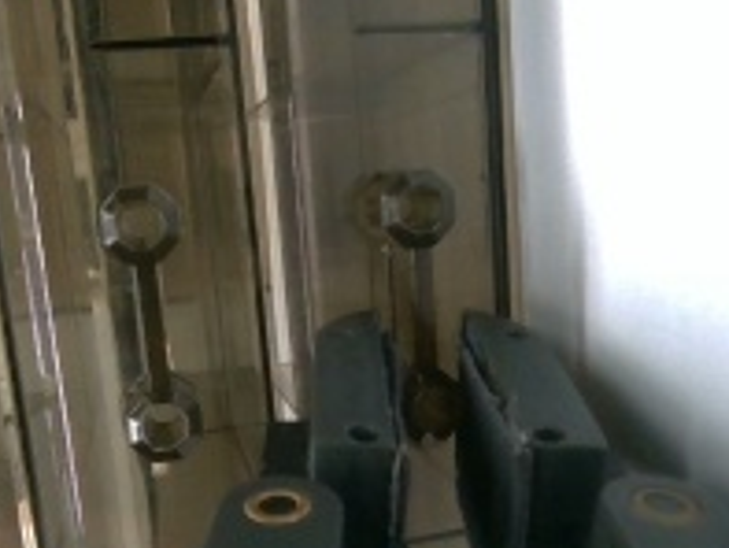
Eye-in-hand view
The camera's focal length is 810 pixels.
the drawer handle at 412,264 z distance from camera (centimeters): 9.6
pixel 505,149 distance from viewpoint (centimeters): 9.8
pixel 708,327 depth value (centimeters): 8.2
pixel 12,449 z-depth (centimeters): 8.6
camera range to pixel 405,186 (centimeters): 9.3
